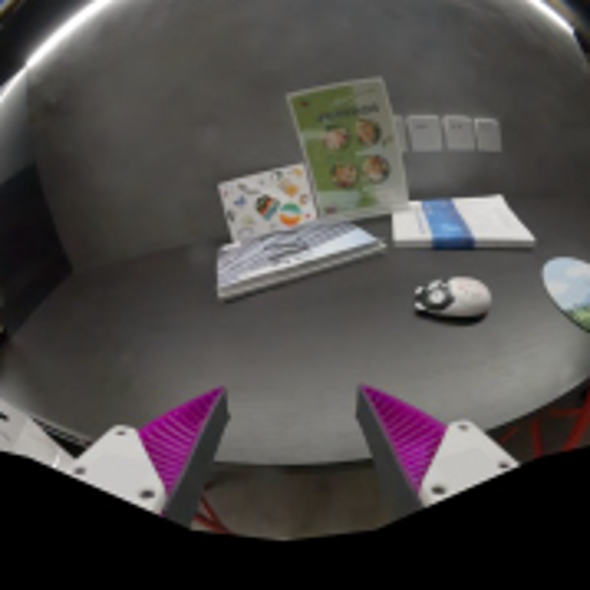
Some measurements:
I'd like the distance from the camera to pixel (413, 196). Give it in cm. 67
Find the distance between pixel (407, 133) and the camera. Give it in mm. 585
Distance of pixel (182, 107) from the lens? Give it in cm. 57
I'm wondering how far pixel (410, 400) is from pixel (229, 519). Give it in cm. 120
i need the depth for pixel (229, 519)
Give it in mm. 950
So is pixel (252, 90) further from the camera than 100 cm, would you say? No.
